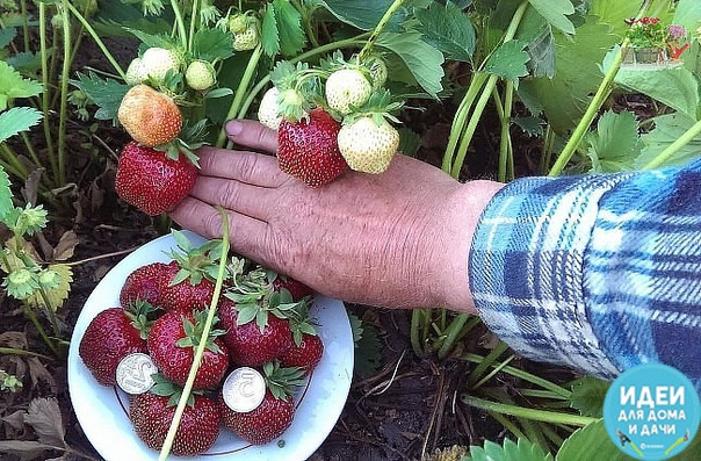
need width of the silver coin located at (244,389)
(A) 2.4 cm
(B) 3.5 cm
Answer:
A
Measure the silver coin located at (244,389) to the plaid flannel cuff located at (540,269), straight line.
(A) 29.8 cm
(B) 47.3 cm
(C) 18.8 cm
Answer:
C
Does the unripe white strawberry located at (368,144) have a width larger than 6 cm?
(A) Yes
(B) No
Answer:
B
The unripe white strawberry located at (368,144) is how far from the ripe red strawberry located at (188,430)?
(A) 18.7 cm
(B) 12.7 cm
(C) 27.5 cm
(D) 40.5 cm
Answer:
A
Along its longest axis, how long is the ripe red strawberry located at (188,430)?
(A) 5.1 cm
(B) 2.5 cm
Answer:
A
